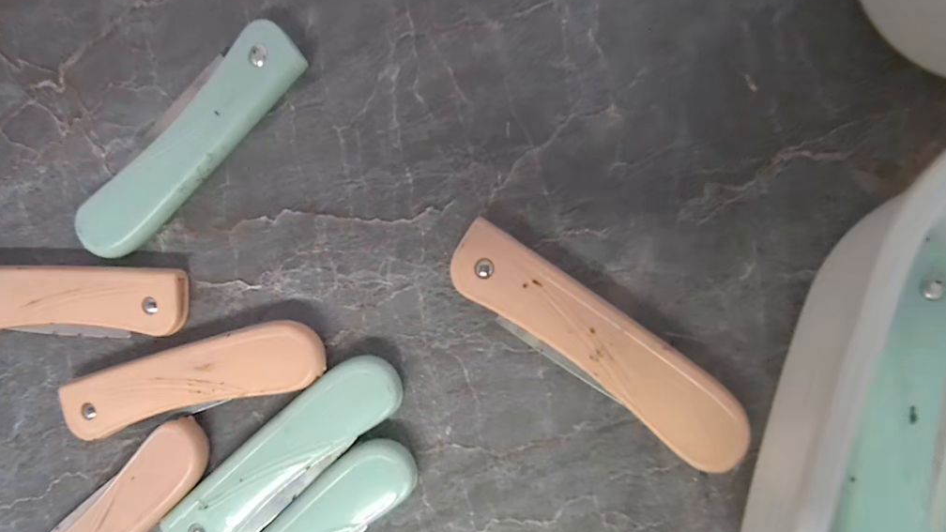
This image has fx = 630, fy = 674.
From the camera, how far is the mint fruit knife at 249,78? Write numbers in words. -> Two hundred eight millimetres
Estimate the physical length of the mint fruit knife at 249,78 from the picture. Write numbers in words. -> Ninety-seven millimetres
